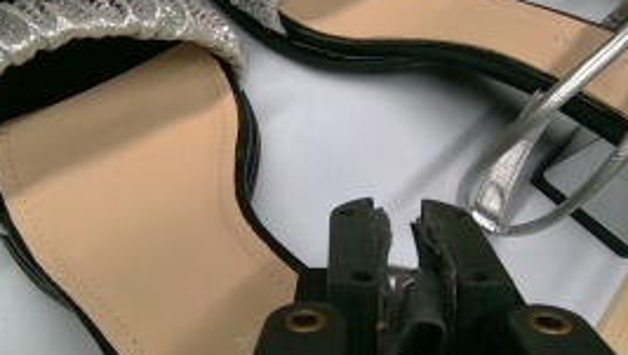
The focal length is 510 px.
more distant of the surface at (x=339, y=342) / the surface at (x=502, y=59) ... surface at (x=502, y=59)
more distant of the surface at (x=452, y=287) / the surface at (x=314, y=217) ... surface at (x=314, y=217)
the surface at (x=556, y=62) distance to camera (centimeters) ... 17.6
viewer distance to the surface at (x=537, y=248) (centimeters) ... 18.3
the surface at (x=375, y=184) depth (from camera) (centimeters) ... 18.9
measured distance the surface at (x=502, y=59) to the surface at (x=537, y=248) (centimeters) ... 7.0
